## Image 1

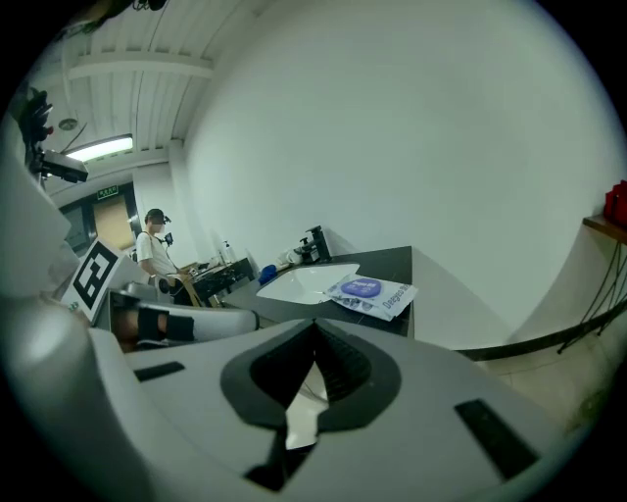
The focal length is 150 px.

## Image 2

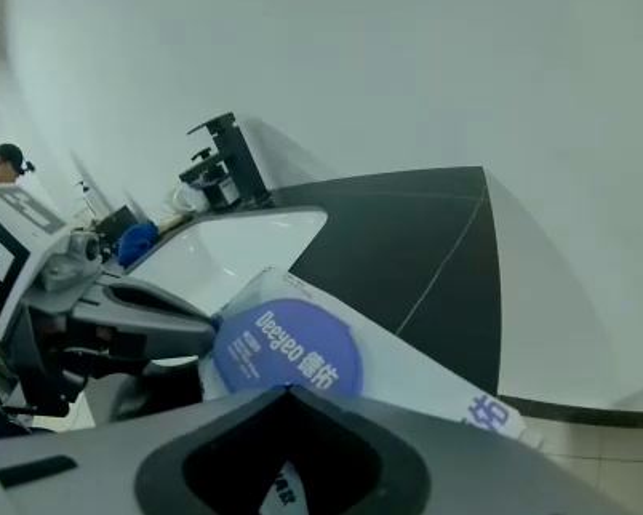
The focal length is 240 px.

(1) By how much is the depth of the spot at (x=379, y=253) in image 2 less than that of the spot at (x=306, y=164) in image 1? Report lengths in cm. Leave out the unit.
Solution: 44.1
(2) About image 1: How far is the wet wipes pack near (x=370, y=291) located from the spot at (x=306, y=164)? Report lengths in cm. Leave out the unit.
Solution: 65.0
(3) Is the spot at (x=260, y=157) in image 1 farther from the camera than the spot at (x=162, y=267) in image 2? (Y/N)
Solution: Y
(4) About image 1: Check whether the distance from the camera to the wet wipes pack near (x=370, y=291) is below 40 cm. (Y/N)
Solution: Y
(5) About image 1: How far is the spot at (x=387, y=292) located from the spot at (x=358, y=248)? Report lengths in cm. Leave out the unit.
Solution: 41.4
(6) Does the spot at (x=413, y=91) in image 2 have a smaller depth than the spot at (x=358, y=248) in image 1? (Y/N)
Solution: Y
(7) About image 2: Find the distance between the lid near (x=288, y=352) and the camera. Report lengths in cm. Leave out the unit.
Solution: 12.2
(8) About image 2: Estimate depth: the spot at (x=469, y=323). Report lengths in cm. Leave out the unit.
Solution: 14.3
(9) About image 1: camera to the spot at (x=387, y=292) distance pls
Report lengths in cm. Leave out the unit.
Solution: 28.3
